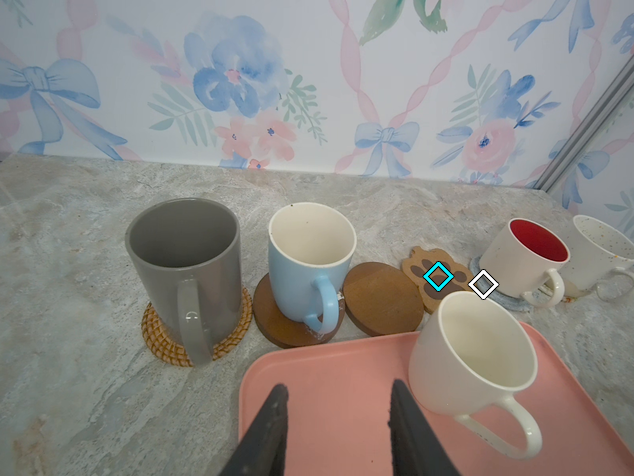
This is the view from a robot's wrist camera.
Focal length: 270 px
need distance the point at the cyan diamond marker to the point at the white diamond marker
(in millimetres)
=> Around 75 millimetres.
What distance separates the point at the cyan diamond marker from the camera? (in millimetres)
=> Around 390 millimetres.
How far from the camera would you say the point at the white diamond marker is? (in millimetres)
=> Around 392 millimetres.
